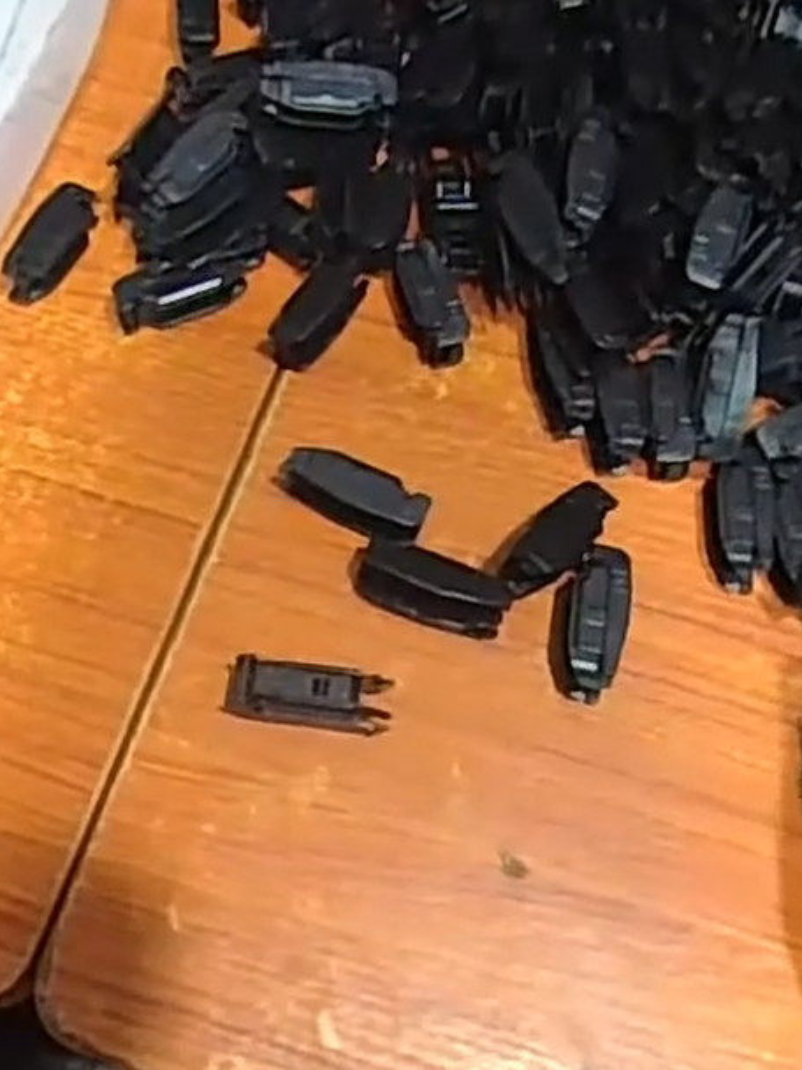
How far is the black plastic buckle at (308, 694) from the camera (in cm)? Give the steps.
Endpoints: (224, 692), (391, 717)
Actual size ≈ 5.2 cm
Size in the image = √((391 − 224)² + (717 − 692)²) = 169 px
Focal length ≈ 1140 px
Depth = focal length × actual size ÷ size in the image = 1140 × 5.2 ÷ 169 = 35.1 cm
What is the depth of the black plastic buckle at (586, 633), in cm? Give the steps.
Endpoints: (601, 543), (580, 701)
Actual size ≈ 5.1 cm
Size in the image = √((601 − 580)² + (701 − 543)²) = 159 px
Depth = focal length × actual size ÷ size in the image = 1140 × 5.1 ÷ 159 = 36.6 cm
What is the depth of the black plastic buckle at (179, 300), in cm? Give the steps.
Endpoints: (113, 305), (247, 284)
Actual size ≈ 4.9 cm
Size in the image = √((247 − 113)² + (305 − 284)²) = 136 px
Depth = focal length × actual size ÷ size in the image = 1140 × 4.9 ÷ 136 = 41.1 cm
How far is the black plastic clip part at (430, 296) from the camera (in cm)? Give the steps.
Endpoints: (412, 241), (447, 366)
Actual size ≈ 4.8 cm
Size in the image = √((447 − 412)² + (366 − 241)²) = 130 px
Depth = focal length × actual size ÷ size in the image = 1140 × 4.8 ÷ 130 = 42.1 cm
